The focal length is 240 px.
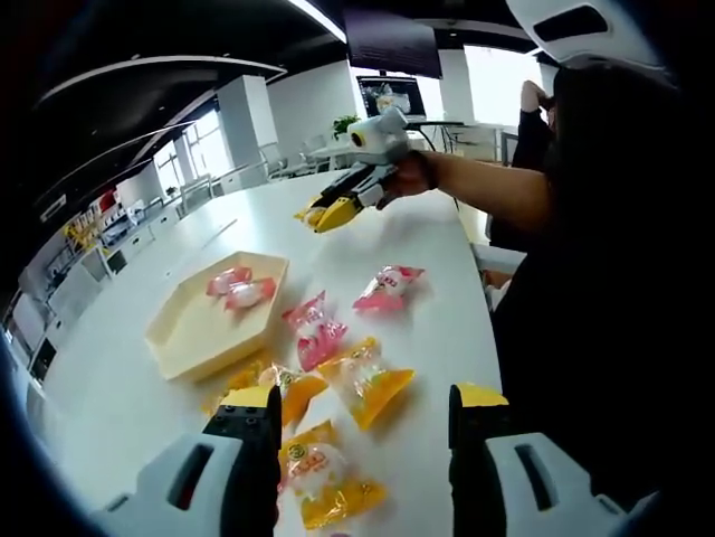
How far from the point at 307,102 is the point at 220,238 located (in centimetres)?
433.6

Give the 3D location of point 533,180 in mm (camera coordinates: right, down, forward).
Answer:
(241, -133, 257)

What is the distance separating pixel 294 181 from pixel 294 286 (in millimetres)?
733

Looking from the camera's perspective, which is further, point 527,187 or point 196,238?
point 196,238

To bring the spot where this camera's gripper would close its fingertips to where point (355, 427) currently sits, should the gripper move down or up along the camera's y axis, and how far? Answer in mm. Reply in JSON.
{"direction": "down", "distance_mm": 53}

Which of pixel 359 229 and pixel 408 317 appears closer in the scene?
pixel 408 317

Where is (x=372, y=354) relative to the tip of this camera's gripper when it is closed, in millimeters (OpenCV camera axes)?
(8, 8, 42)

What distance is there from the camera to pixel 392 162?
0.973 feet

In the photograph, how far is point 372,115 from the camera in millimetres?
847

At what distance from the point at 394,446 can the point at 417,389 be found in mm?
46

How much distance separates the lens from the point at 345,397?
0.471 ft

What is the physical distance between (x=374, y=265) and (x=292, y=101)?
15.500ft

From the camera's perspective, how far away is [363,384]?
5.60 inches

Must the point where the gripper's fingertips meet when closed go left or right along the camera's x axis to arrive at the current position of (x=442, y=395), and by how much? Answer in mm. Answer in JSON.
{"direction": "right", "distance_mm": 57}

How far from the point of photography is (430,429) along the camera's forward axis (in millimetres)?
126

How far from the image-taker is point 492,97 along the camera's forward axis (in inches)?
114.46

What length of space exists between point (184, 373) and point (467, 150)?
14.947 feet

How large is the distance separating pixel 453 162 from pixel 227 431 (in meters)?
0.381

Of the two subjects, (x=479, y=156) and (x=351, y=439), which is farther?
(x=479, y=156)

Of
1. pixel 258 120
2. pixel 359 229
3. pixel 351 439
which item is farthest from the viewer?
pixel 258 120

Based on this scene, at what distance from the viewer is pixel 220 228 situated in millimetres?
562

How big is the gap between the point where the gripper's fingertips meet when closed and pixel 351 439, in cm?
5.9

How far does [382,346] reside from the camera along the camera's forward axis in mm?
191

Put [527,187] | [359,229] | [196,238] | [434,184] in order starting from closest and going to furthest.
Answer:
[527,187], [434,184], [359,229], [196,238]

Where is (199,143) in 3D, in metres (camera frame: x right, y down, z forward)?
(-3.778, -2.955, 3.784)

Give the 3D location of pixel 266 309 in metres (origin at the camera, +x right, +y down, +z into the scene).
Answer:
(-0.109, 0.039, 0.242)

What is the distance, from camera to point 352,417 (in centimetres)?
14.2
